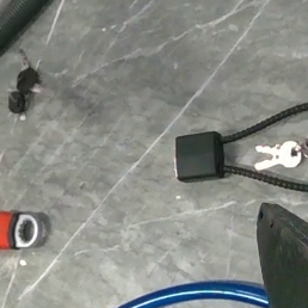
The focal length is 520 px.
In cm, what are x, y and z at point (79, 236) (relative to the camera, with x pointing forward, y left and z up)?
(44.3, 6.4, -7.1)

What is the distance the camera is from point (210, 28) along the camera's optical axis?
41.3 cm

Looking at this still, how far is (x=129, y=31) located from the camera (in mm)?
459

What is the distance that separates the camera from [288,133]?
360 mm

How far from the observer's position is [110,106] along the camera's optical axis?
0.45 metres

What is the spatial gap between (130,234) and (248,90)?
14.5 cm

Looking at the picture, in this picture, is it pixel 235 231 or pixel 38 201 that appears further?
pixel 38 201

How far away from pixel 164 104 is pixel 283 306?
310 millimetres

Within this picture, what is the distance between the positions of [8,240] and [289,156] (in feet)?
0.86

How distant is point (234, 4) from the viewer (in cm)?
40.5

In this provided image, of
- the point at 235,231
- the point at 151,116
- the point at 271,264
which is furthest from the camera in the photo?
the point at 151,116

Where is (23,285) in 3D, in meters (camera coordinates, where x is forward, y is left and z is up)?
(0.468, 0.119, -0.120)

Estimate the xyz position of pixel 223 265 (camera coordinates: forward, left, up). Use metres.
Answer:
(0.366, -0.048, -0.078)

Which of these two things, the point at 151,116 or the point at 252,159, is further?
the point at 151,116

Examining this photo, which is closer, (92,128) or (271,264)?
(271,264)

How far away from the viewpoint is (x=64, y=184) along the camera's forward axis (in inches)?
18.31

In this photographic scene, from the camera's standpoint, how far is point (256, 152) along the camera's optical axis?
1.213 ft

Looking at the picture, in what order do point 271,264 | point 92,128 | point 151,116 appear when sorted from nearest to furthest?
point 271,264 < point 151,116 < point 92,128

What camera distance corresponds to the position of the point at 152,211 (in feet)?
1.34

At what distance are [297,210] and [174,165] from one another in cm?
10.2

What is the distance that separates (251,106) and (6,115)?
269 mm

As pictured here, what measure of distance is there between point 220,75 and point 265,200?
0.10m

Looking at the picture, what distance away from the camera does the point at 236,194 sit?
14.64 inches
